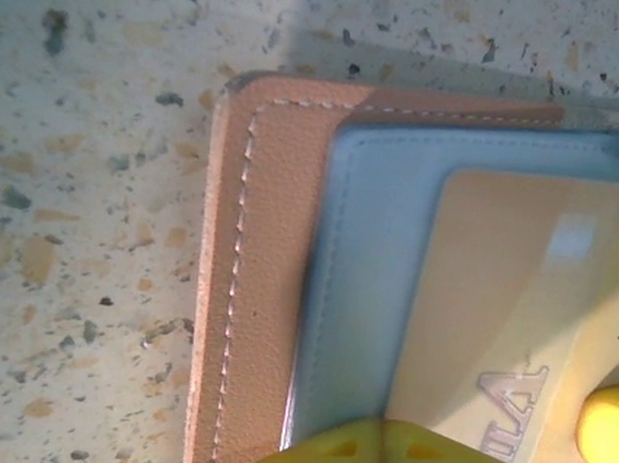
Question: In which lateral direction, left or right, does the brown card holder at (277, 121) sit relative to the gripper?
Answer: left

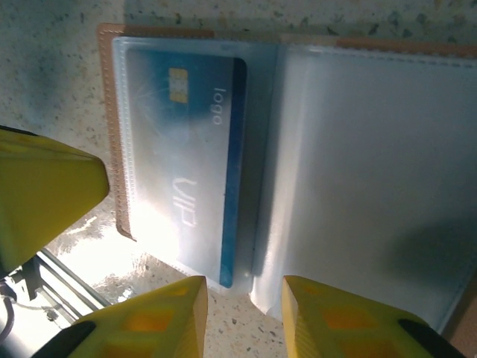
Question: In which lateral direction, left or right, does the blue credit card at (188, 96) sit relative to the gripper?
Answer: left

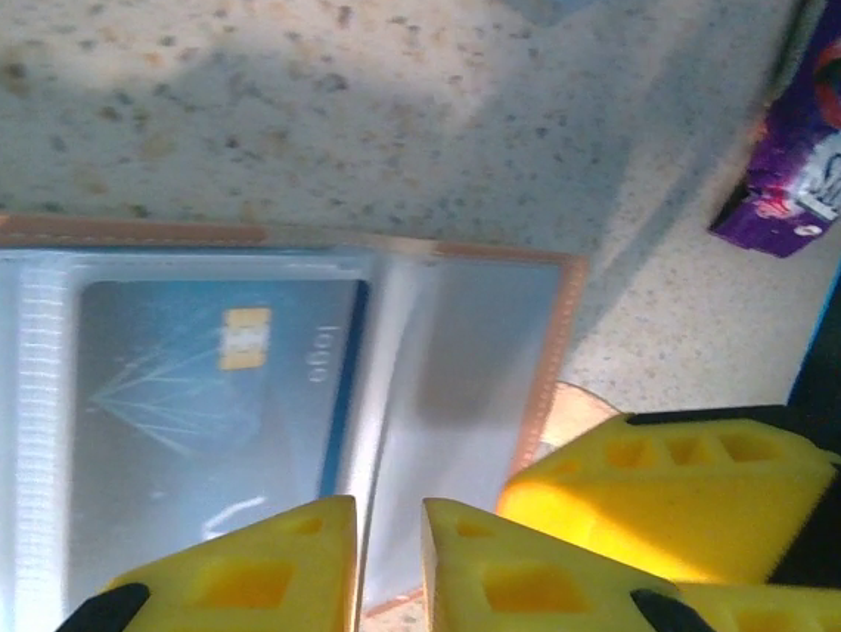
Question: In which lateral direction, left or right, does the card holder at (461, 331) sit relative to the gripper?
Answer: right

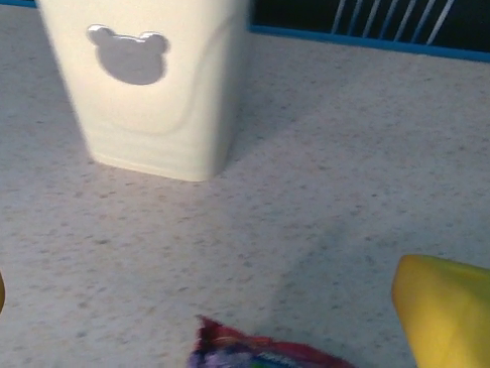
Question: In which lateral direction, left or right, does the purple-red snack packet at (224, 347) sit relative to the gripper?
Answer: right

